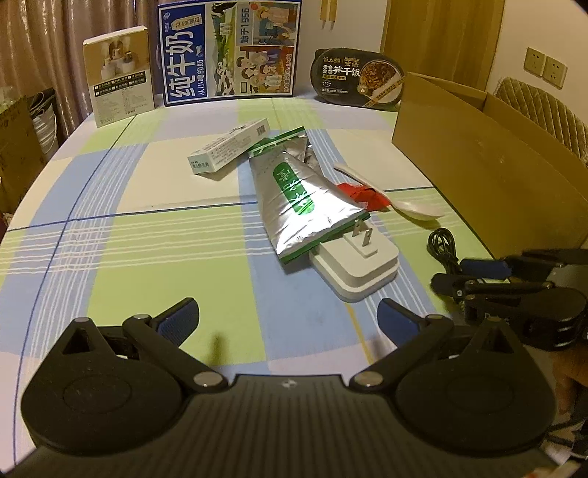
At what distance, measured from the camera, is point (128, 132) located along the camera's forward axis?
406mm

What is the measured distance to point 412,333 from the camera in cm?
9.9

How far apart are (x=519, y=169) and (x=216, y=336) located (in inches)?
12.26

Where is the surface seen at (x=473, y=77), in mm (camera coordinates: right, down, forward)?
(653, -558, 691)

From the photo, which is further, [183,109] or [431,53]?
[431,53]

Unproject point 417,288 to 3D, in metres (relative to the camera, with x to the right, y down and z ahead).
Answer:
(0.114, 0.048, 0.222)

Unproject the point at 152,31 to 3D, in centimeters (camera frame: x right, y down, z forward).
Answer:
(-26.1, -38.8, 36.9)

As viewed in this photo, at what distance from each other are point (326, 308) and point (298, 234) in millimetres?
64

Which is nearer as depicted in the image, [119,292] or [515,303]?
[515,303]

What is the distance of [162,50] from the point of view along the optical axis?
40.0 centimetres

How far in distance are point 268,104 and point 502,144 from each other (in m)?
0.42

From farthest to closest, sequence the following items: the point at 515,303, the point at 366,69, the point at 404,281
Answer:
the point at 366,69, the point at 404,281, the point at 515,303

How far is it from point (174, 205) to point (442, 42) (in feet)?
2.83

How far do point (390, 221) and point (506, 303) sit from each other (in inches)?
6.61

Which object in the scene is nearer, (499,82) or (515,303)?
(515,303)

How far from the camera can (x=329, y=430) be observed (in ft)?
0.15

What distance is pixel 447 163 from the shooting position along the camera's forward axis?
304 mm

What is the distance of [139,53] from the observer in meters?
0.38

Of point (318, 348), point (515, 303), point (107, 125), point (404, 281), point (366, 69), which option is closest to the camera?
point (515, 303)

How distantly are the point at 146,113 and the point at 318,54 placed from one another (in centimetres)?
37.3

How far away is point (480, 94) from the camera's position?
1.205 feet

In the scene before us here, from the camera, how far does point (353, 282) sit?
20.1 cm

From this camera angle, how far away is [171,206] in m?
0.28
